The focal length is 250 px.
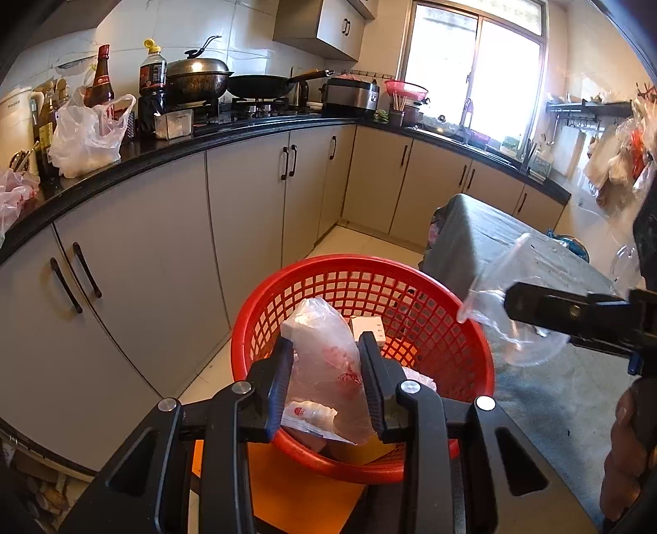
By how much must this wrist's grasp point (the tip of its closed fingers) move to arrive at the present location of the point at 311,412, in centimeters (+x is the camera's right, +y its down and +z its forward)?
(-1.0, 6.3, 2.9)

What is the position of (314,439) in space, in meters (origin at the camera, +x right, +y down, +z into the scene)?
(-0.009, 0.124, 0.160)

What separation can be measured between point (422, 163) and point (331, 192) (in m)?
0.582

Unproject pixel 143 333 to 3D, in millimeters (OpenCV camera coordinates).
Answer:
(-462, 151, 500)

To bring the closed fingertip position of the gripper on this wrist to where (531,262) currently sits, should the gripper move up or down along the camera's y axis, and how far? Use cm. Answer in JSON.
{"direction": "up", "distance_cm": 5.5}

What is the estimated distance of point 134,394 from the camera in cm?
48.9

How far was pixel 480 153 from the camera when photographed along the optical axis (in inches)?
44.94

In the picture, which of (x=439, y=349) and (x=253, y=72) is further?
(x=253, y=72)

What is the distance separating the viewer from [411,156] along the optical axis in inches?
52.20

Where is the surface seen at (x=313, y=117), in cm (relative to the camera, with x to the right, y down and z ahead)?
(-5.8, -67.9, 94.8)

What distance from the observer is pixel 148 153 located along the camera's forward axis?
1.171ft

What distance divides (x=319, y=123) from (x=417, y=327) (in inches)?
39.03

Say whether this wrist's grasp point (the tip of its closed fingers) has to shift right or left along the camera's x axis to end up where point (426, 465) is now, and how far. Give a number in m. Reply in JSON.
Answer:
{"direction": "right", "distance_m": 0.024}

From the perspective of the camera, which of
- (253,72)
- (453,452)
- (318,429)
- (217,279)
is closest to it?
(453,452)

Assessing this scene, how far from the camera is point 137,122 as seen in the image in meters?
0.465

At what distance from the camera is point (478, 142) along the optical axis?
1422 mm

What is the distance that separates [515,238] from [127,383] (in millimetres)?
986

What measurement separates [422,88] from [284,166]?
132.1 cm

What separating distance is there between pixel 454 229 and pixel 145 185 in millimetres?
640

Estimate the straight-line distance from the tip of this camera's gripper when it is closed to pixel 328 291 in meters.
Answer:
0.132

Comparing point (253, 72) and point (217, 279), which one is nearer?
point (217, 279)

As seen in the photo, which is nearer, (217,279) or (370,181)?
(217,279)

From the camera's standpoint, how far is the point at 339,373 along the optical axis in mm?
101

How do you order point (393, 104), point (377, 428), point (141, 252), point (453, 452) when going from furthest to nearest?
point (393, 104) > point (141, 252) > point (453, 452) > point (377, 428)

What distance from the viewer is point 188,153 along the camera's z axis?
45.4cm

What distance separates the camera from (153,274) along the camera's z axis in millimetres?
492

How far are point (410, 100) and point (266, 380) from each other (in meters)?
1.907
